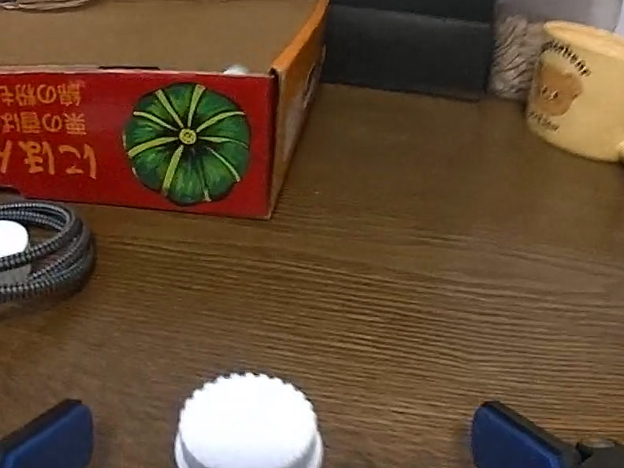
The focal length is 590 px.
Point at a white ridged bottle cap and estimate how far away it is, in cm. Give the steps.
Location: (247, 442)
Edges: (174, 447), (322, 440)
Size in pixels = √((322 - 174)² + (447 - 440)²) = 148 px
Actual size ≈ 4.0 cm
Distance = focal length · actual size / size in pixels = 590 · 4.0 / 148 = 15.9 cm
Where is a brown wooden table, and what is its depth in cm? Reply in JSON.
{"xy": [440, 266], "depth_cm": 24.9}
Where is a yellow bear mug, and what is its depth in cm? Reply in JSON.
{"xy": [602, 96], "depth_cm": 33.6}
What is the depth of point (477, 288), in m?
0.235
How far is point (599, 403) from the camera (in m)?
0.182
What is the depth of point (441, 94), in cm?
43.9
